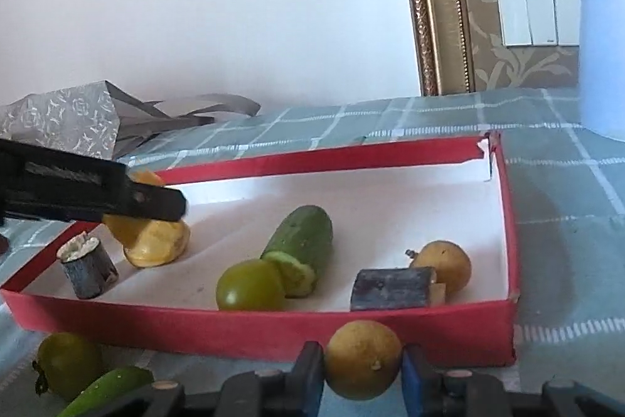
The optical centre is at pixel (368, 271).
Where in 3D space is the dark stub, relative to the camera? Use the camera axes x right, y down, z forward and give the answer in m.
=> [-0.182, 0.019, 0.273]
